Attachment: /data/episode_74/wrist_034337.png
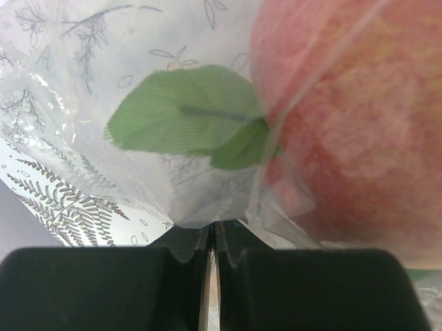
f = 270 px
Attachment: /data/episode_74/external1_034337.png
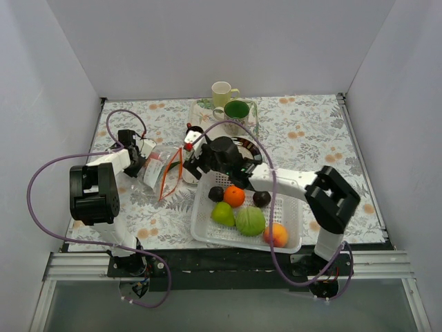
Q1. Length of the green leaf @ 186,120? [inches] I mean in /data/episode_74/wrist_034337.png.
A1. 2.9

